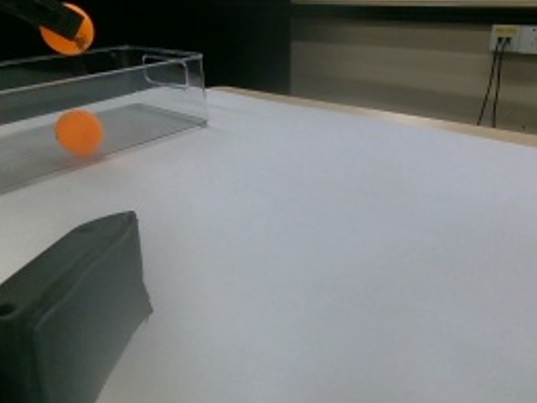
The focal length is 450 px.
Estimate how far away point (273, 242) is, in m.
0.28
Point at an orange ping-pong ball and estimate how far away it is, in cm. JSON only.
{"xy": [79, 127], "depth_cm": 38.5}
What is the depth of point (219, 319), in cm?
21.8
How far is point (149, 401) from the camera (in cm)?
17.7
